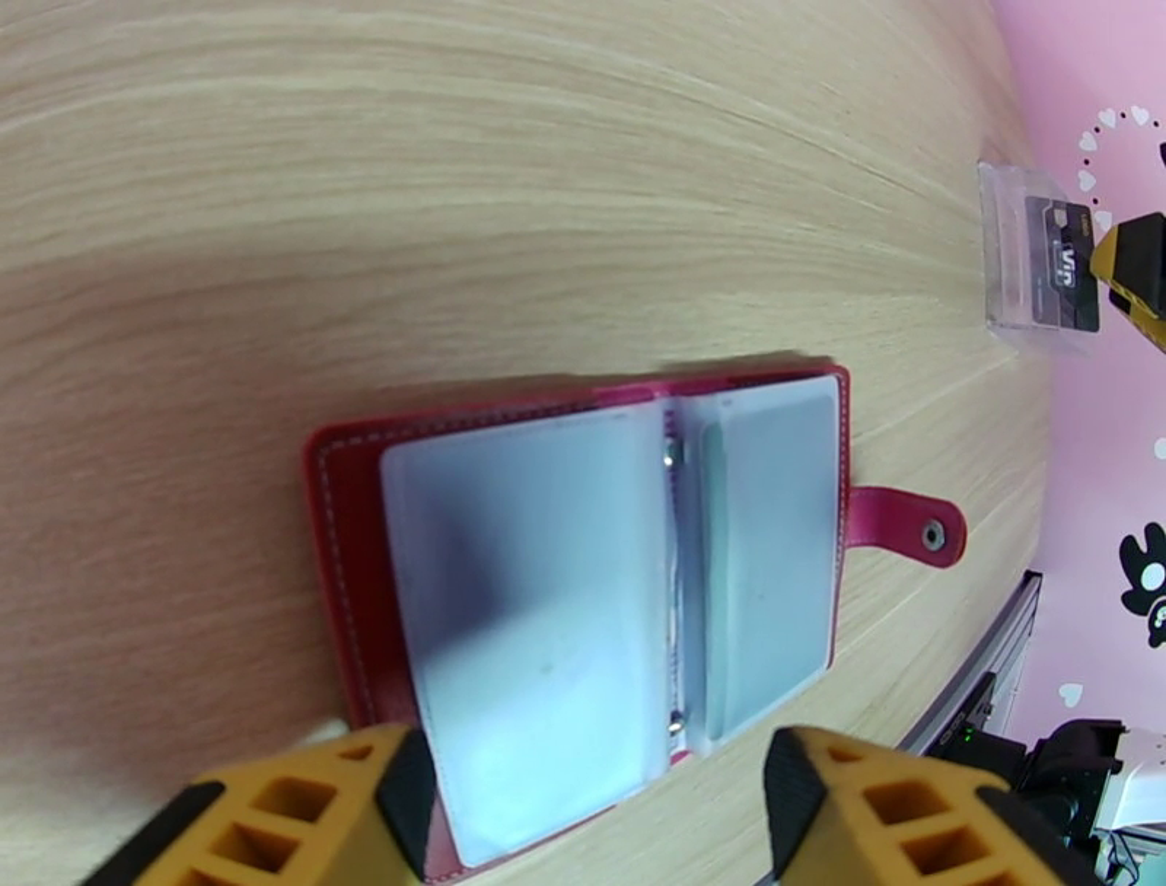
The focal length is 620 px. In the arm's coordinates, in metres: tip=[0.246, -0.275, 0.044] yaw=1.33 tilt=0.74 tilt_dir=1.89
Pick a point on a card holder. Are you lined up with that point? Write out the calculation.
Card holder: at (583, 583)
Going straight down, the gripper lands at: (516, 697)
Offset right in the image: about 0.016 m
Offset up in the image: about 0.020 m
Image right, in the arm's axes = (cos(yaw), sin(yaw)) = (cos(1.33), sin(1.33)) = (0.238, 0.971)
Image up, in the arm's axes = (-sin(yaw), cos(yaw)) = (-0.971, 0.238)
Move = offset right * image right + offset up * image up = 0.016 * (0.238, 0.971) + 0.020 * (-0.971, 0.238) = (-0.016, 0.020) m
Target = tip + move = (0.246, -0.275) + (-0.016, 0.020) = (0.230, -0.255) m
Length of the move = sqrt((-0.016)^2 + 0.020^2) = 0.026 m
Lined up (within 0.02 m)? 0.026 >= 0.02, so no
